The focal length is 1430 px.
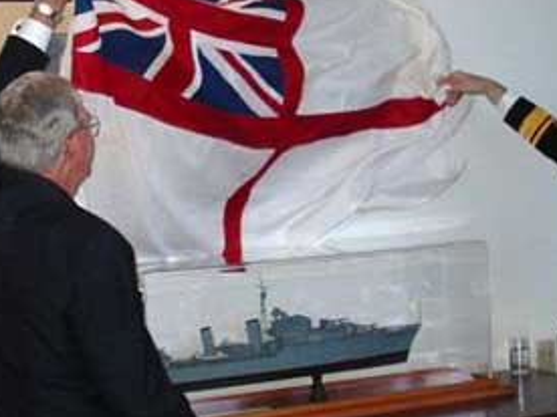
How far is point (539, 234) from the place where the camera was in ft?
13.8

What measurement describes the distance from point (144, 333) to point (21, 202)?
31cm

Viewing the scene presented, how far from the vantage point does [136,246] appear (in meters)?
3.29

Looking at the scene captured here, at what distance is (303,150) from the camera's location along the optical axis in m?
3.47

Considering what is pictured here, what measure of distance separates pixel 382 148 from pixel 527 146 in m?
0.75

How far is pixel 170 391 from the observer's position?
8.23ft

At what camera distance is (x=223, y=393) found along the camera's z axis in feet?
12.0

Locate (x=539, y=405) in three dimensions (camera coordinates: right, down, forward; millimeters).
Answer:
(658, 498, 3622)

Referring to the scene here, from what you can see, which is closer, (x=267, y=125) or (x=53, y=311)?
(x=53, y=311)

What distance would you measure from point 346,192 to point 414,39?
43 centimetres

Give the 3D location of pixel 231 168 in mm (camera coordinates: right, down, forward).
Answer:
(-112, -95, 3371)

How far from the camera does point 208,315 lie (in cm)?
337

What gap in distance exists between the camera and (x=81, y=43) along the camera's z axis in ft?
10.2

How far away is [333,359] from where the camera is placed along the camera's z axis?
11.7 ft

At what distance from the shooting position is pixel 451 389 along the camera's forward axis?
366cm

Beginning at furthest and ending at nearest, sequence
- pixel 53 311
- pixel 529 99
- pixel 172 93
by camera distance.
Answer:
1. pixel 529 99
2. pixel 172 93
3. pixel 53 311

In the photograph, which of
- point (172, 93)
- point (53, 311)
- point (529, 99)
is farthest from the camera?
point (529, 99)

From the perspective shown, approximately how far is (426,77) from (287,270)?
617 mm

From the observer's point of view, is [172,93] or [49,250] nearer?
[49,250]

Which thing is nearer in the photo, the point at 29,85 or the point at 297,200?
the point at 29,85

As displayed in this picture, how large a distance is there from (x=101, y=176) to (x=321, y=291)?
2.15 feet

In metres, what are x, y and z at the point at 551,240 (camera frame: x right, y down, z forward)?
(0.80, 0.10, 4.23)

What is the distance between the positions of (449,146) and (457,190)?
350 millimetres
